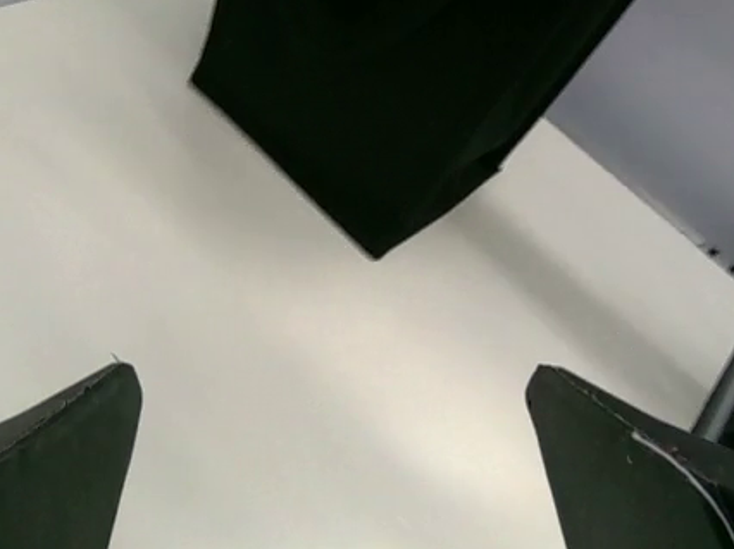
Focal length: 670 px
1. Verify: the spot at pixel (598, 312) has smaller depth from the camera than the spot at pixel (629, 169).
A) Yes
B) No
A
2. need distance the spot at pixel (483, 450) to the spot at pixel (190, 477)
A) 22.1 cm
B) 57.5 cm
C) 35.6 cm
A
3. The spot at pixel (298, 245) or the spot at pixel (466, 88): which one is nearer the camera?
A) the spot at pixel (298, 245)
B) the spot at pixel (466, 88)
B
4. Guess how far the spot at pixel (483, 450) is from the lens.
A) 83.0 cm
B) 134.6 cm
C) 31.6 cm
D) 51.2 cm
D
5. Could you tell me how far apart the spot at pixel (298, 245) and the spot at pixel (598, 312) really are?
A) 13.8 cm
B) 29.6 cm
B
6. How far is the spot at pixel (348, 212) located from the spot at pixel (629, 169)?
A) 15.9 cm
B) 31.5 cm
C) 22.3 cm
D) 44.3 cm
D
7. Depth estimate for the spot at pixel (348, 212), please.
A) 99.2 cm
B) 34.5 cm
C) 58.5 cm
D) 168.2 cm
C
